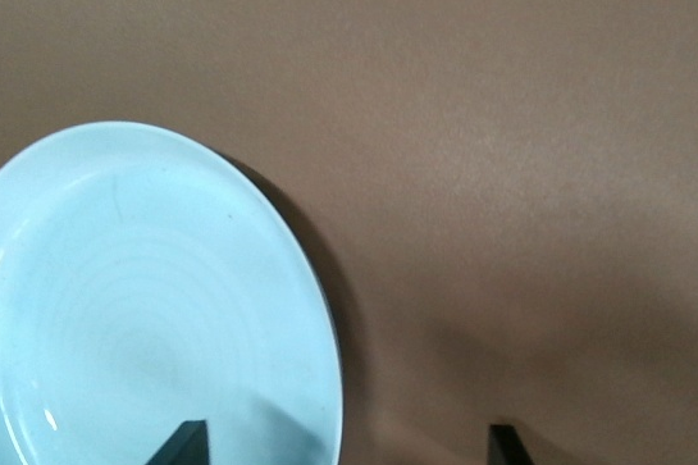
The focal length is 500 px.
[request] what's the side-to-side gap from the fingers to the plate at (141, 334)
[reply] left 8.3 cm
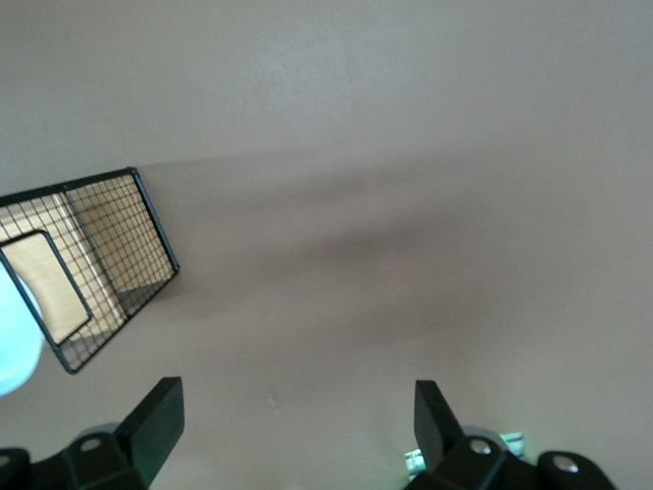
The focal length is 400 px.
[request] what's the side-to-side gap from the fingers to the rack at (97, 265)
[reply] left 22.9 cm
